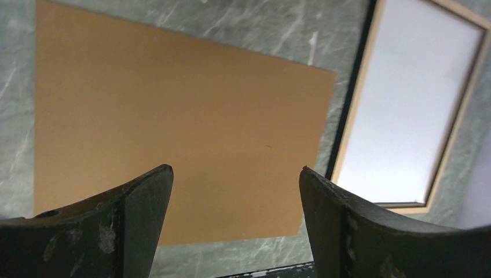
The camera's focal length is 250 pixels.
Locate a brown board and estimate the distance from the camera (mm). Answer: column 173, row 133, 346 mm
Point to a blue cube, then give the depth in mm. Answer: No blue cube in this image.
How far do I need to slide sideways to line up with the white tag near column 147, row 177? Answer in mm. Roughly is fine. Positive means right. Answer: No white tag in view.
